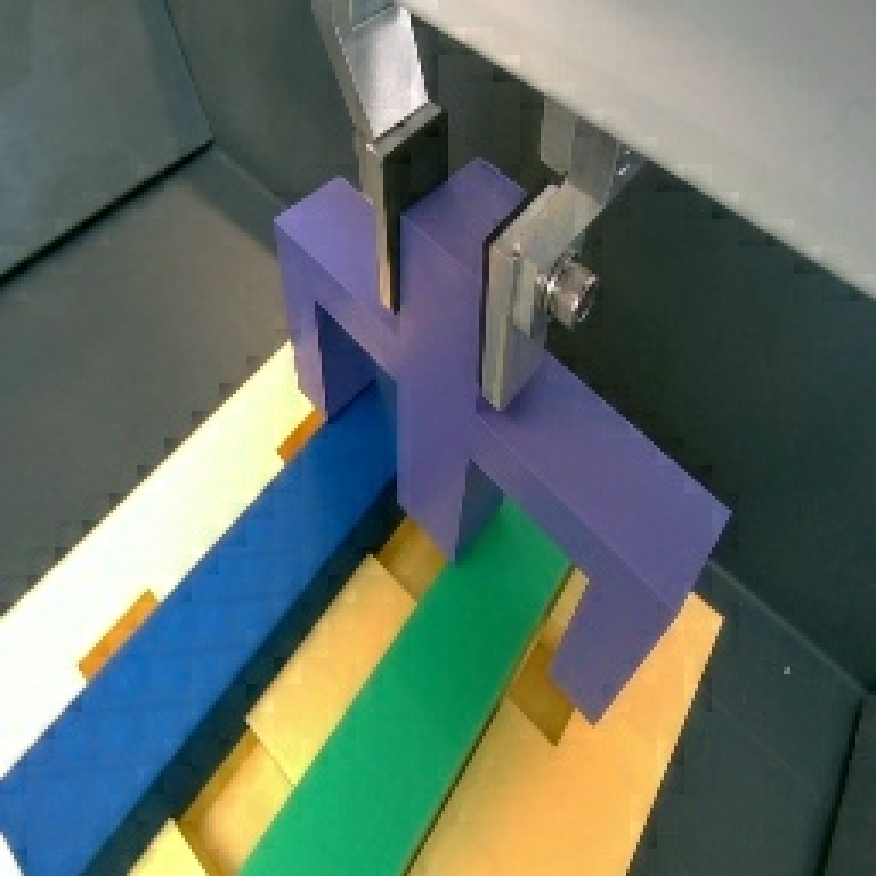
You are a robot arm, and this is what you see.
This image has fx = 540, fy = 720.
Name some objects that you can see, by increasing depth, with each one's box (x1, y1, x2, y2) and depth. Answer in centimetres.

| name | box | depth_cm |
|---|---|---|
| green block | [243, 503, 568, 876] | 16.5 |
| blue block | [0, 390, 394, 876] | 17.1 |
| yellow wooden board | [411, 595, 722, 876] | 19.2 |
| yellow wooden board | [246, 558, 414, 784] | 21.4 |
| yellow wooden board | [0, 346, 311, 777] | 24.2 |

